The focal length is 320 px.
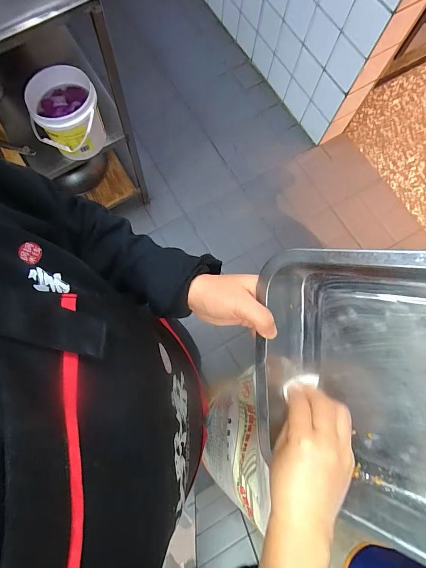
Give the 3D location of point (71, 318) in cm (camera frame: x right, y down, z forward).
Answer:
(-10.3, 2.5, 22.1)

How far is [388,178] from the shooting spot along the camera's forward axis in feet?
5.524

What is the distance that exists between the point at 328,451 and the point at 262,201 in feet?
4.195

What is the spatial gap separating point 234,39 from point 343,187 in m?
0.928

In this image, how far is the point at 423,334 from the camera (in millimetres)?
275

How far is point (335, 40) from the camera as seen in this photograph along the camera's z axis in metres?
1.231

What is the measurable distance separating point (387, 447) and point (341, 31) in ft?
4.607

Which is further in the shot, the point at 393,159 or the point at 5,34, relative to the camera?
the point at 393,159

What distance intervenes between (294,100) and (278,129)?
0.141 metres

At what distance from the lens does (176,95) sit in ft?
5.403

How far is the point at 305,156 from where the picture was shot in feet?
4.956

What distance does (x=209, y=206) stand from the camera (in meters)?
1.411

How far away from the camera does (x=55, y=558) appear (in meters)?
0.166

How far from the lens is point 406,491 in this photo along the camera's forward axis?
302 millimetres

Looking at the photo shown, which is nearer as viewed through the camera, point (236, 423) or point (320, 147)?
point (236, 423)

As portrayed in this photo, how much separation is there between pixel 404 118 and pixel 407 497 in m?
1.997

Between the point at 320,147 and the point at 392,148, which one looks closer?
the point at 320,147

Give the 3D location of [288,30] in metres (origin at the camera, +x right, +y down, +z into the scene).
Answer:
(0.306, -1.054, 1.377)

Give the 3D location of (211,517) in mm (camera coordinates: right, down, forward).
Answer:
(-7, 715, 956)

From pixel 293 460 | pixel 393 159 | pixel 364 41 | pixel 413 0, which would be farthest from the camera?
pixel 393 159

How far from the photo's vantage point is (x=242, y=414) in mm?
673

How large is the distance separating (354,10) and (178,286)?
1312mm

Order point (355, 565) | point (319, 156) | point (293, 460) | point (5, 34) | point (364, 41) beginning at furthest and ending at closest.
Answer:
point (319, 156) → point (364, 41) → point (5, 34) → point (355, 565) → point (293, 460)
